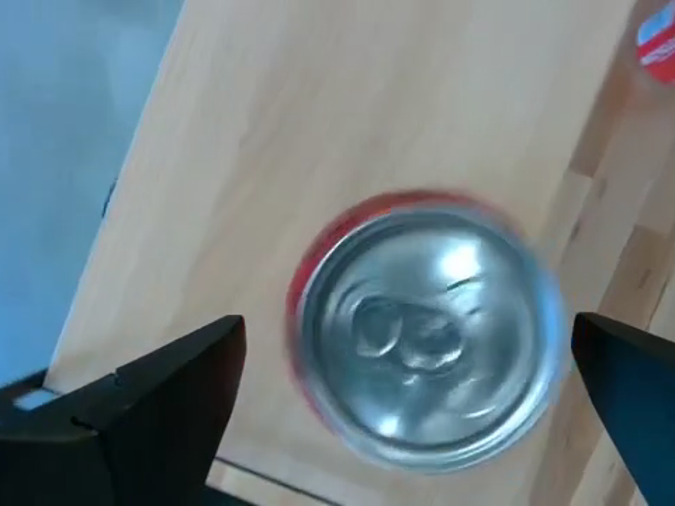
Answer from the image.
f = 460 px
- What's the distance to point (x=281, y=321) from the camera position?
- Maybe 22.0 centimeters.
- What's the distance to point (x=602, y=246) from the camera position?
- Maybe 34.5 centimeters.
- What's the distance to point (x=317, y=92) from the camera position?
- Maybe 21.7 centimeters.
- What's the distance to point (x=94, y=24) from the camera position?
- Maybe 123.1 centimeters.
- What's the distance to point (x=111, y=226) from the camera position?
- Maybe 22.8 centimeters.
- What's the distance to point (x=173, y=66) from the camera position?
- Maybe 22.3 centimeters.
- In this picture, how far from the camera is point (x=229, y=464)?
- The depth is 22.4 centimeters.
